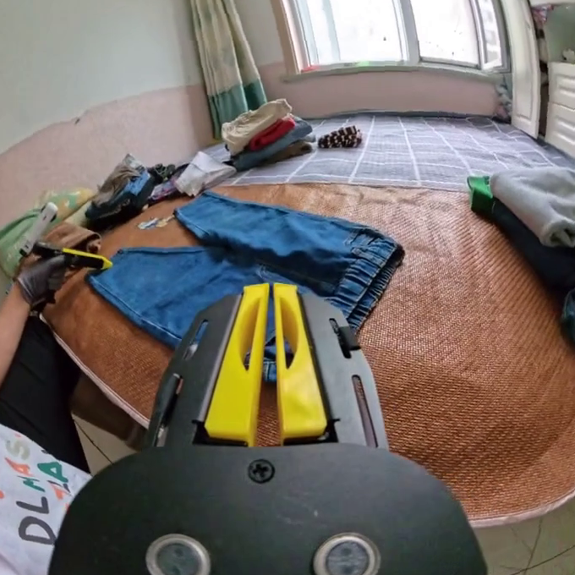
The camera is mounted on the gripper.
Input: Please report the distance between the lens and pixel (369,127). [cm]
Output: 178.2 centimetres
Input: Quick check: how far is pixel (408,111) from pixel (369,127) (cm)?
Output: 91.3 centimetres
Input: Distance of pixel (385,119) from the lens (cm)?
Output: 198.7 centimetres
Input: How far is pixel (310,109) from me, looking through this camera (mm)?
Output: 2451 millimetres
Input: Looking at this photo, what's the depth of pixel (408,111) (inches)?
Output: 81.6 inches
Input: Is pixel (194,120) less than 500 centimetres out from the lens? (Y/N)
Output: Y
